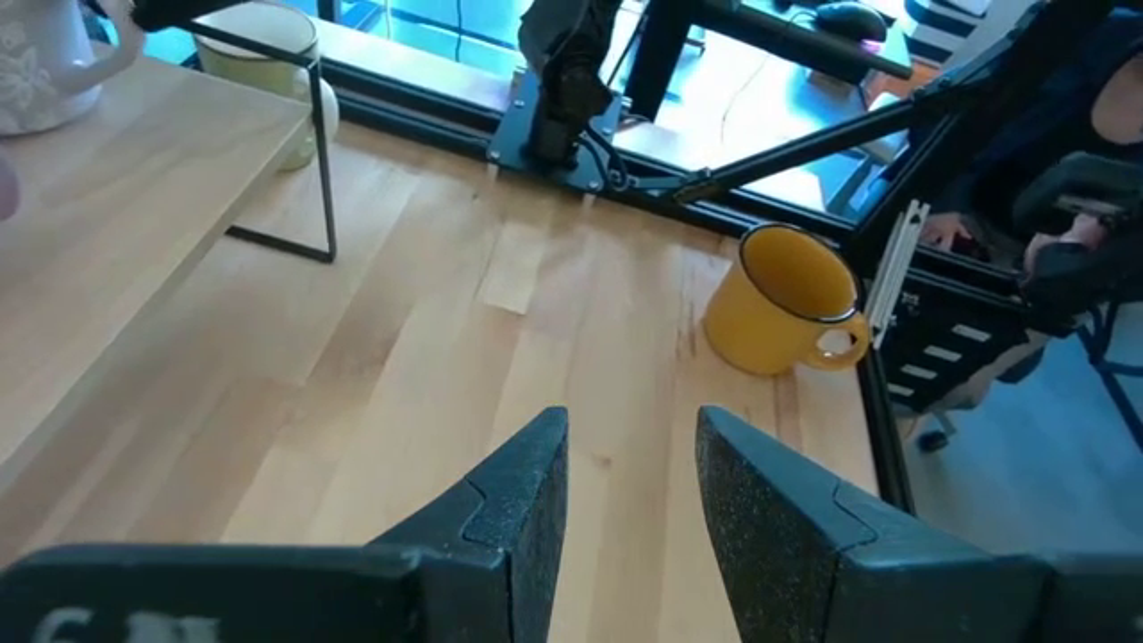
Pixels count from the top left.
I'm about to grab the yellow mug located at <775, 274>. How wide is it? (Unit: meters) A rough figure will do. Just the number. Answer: 0.14
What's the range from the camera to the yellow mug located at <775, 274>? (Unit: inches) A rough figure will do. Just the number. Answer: 21
